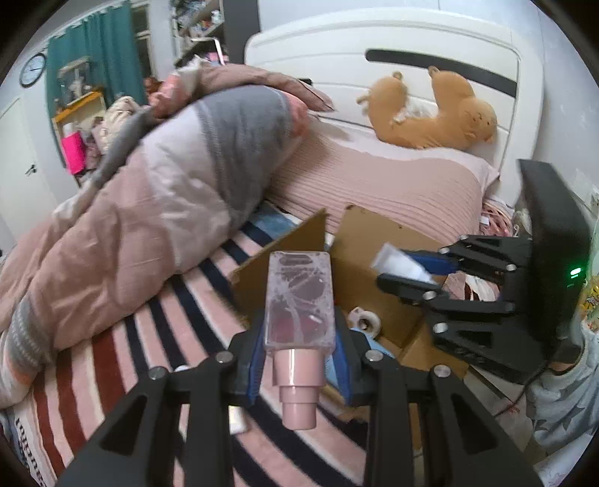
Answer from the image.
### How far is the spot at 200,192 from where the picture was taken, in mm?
395 mm

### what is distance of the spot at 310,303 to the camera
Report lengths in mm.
104 mm

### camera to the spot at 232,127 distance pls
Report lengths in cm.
38.7 cm

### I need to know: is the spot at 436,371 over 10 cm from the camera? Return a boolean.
false

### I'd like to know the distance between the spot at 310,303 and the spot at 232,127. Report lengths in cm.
41.3 cm

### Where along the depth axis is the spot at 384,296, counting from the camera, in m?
0.261 m

